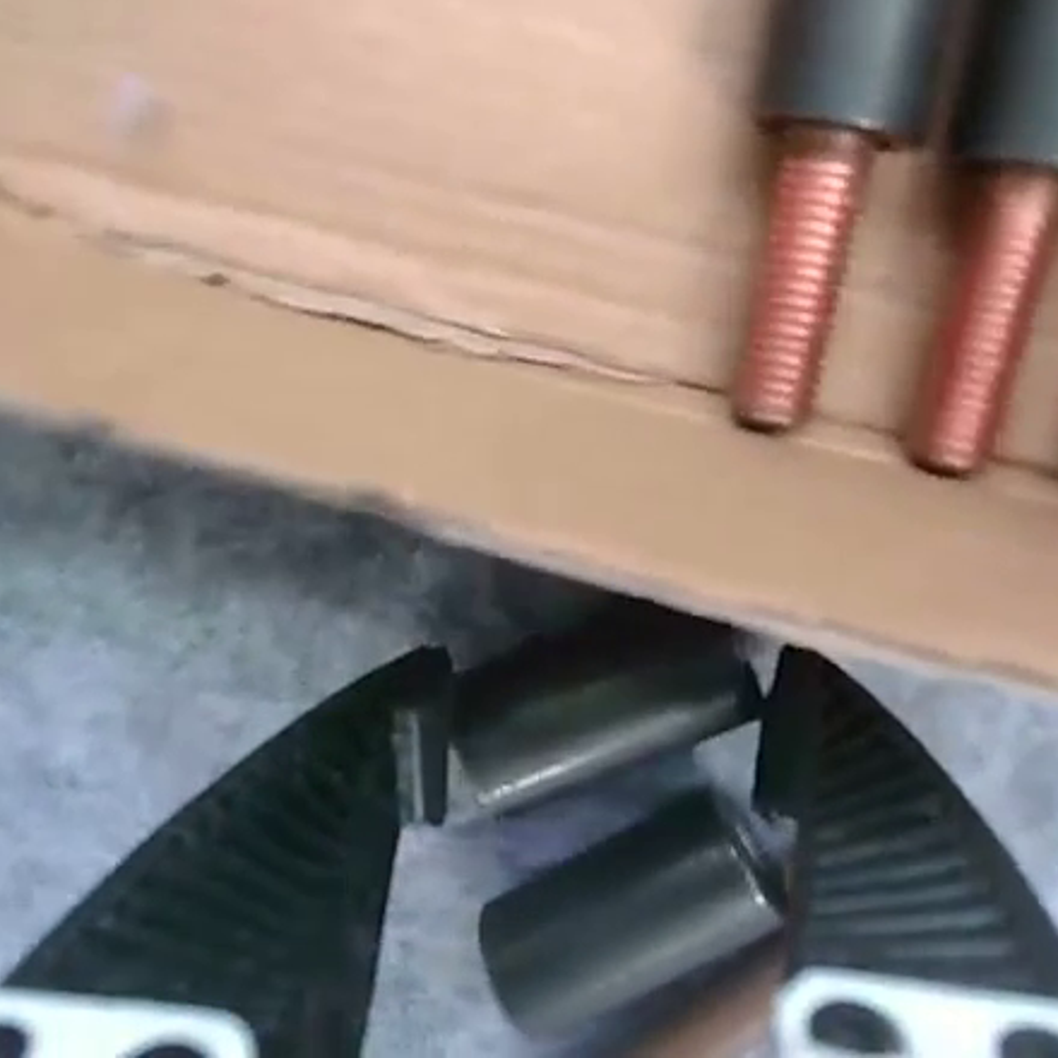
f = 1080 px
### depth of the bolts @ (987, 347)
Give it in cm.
About 11.9 centimetres

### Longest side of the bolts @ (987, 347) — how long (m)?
About 0.033 metres

